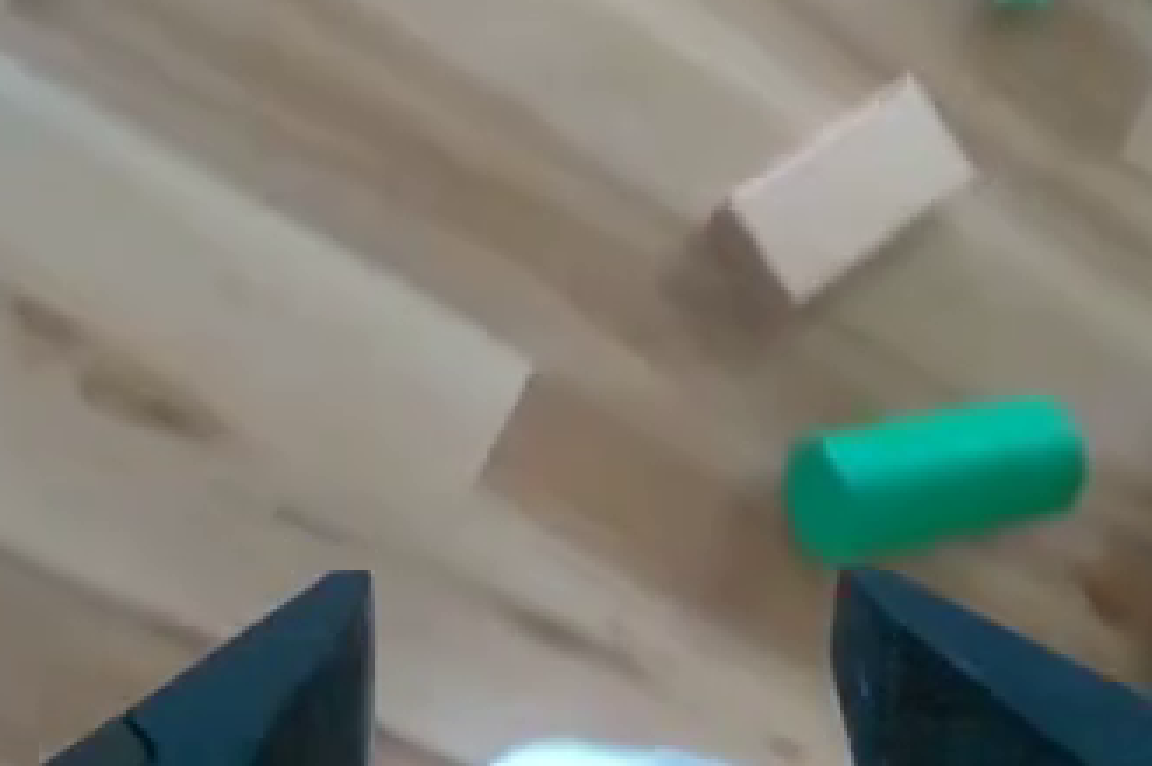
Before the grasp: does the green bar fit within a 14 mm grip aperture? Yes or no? no
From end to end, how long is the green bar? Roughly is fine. 70 mm
